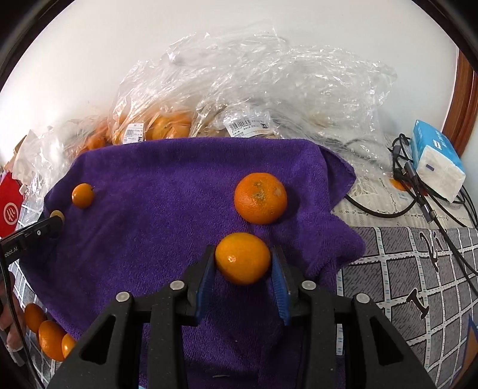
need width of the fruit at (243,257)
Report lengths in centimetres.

3.2cm.

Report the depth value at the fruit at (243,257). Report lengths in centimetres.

10.0cm.

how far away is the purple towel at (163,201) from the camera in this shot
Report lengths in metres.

0.168m.

